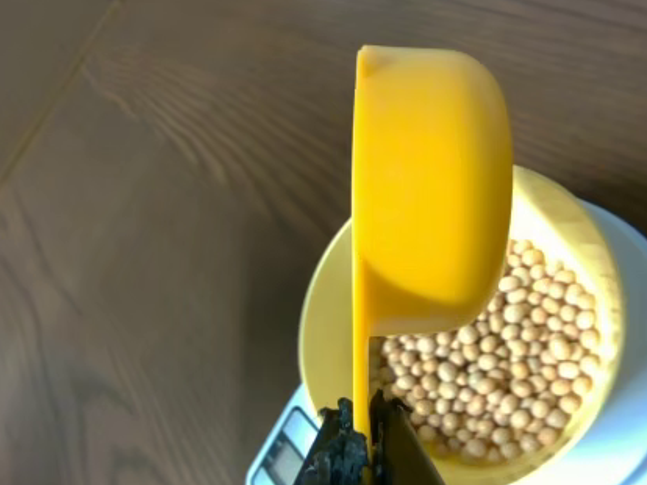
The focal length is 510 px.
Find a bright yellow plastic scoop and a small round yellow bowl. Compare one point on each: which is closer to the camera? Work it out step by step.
Bright yellow plastic scoop: at (433, 130), depth ~ 9.4 cm
Small round yellow bowl: at (550, 218), depth ~ 17.0 cm
Depths: 9.4 < 17.0
Closer to the camera: bright yellow plastic scoop
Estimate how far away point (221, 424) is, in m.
0.331
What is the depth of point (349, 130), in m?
0.362
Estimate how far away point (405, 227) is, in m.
0.092
